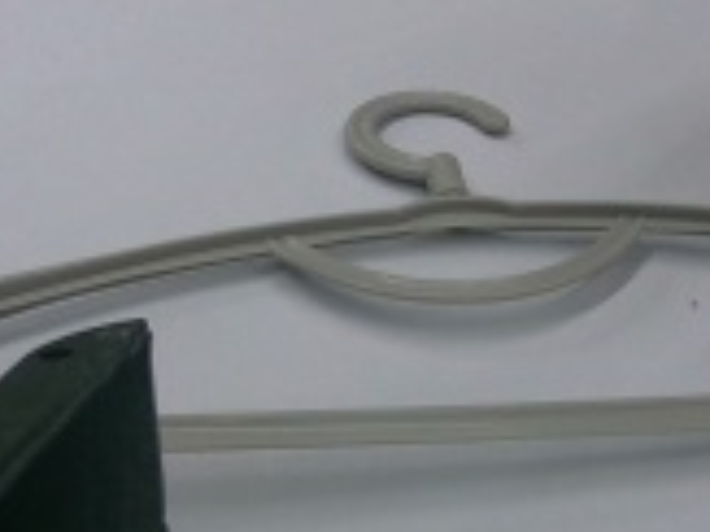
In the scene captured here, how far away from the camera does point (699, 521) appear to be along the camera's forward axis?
23.0 centimetres

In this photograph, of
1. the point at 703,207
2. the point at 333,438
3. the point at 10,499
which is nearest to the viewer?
the point at 10,499

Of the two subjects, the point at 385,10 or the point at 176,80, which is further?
the point at 385,10

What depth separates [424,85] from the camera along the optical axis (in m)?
0.405

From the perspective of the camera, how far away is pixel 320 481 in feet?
0.786

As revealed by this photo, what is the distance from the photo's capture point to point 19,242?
314 mm

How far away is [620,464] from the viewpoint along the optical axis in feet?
0.802

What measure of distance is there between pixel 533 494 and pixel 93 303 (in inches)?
5.63

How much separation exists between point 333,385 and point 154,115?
16.3 cm

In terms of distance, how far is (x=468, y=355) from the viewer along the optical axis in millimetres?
277

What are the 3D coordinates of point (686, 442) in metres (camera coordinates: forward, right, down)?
(0.250, 0.091, 0.048)

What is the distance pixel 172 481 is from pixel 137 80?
21.3cm

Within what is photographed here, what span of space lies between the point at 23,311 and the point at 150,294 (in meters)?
0.036

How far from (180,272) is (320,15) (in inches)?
7.84

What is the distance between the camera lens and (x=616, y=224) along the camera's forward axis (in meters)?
0.316

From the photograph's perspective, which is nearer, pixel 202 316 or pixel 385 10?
pixel 202 316

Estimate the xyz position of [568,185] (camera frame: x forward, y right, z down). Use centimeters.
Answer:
(34.8, 8.0, -3.0)

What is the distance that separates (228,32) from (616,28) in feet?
0.601

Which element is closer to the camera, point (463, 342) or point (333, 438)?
point (333, 438)

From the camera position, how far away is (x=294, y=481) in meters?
0.240

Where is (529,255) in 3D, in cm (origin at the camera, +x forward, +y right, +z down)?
(31.4, 5.9, -0.3)

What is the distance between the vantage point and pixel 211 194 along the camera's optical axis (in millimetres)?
338

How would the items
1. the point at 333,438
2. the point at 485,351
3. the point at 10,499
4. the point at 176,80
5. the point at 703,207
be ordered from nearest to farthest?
the point at 10,499
the point at 333,438
the point at 485,351
the point at 703,207
the point at 176,80
